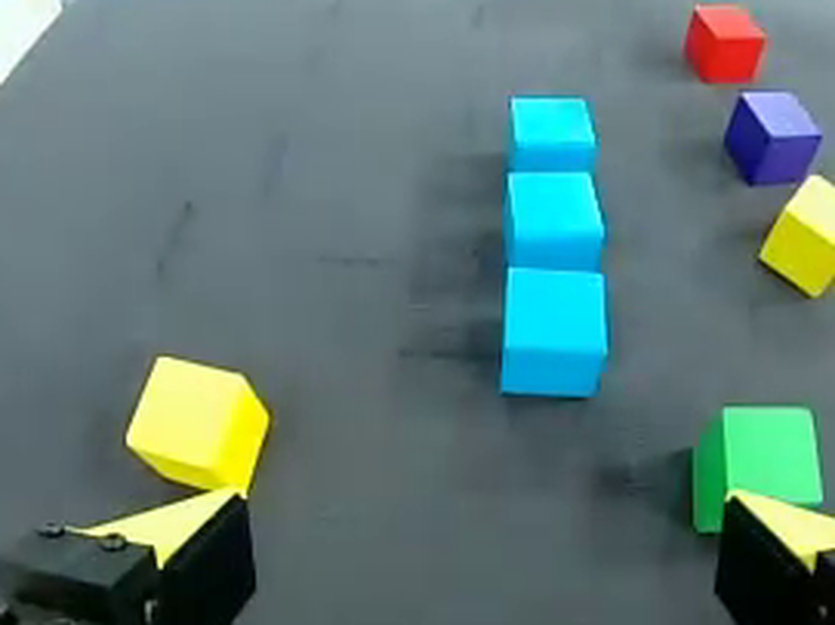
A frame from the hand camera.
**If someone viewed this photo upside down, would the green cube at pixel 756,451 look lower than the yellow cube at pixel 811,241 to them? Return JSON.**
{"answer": "no"}

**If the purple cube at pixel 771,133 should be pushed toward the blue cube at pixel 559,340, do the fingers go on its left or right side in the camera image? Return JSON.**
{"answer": "right"}

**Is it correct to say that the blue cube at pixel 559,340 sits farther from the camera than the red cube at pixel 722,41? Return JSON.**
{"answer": "no"}

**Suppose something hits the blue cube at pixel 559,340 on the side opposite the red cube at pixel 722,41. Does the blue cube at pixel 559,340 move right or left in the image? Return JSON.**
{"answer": "right"}

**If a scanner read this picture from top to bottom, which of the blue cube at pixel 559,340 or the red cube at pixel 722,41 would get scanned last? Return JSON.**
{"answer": "the blue cube"}

